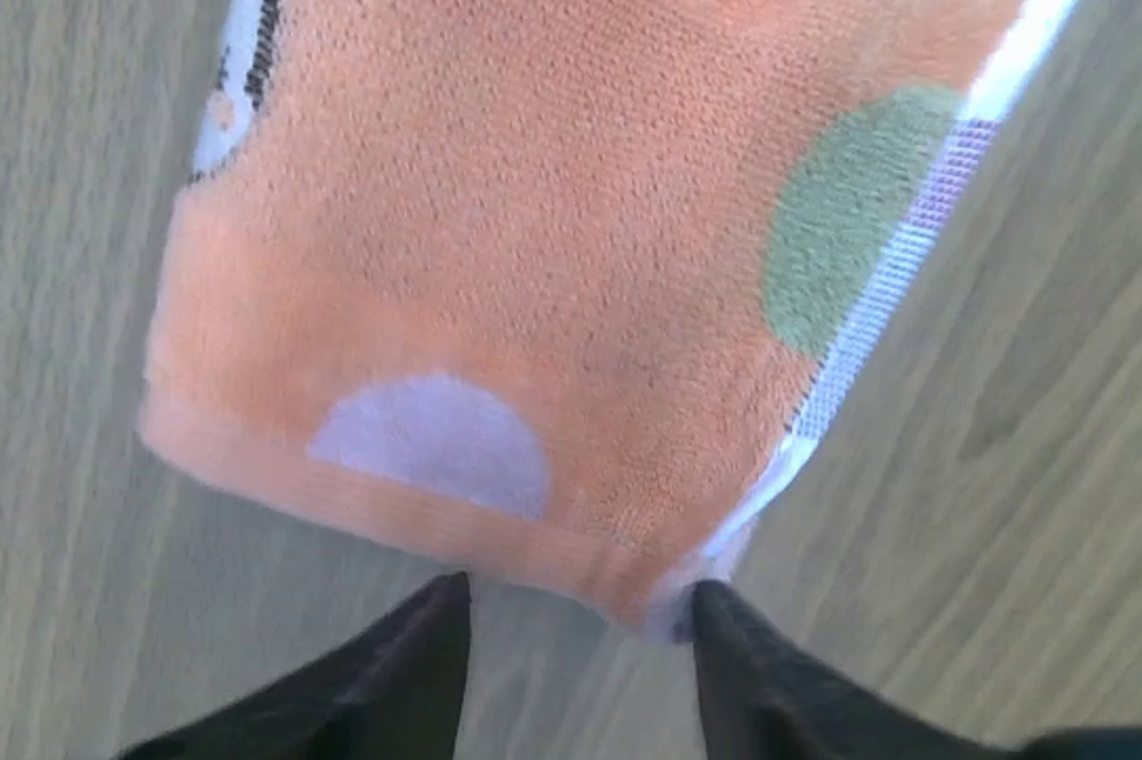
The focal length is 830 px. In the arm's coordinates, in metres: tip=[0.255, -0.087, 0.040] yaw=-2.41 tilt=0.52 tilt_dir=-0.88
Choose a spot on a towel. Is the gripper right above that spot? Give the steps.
Towel: at (538, 268)
Where the gripper would land: (581, 563)
Offset right in the image ≈ -0.006 m
Offset up in the image ≈ 0.056 m
Image right, in the arm's axes = (cos(yaw), sin(yaw)) = (cos(-2.41), sin(-2.41)) = (-0.744, -0.668)
Image up, in the arm's axes = (-sin(yaw), cos(yaw)) = (0.668, -0.744)
Move = offset right · image right + offset up · image up = -0.006 · (-0.744, -0.668) + 0.056 · (0.668, -0.744) = (0.042, -0.038) m
Goal = tip + move = (0.255, -0.087) + (0.042, -0.038) = (0.297, -0.125) m
Distance to move = √(0.042² + (-0.038)²) = 0.057 m
Lined up (within 0.02 m)? 0.057 ≥ 0.02, so no
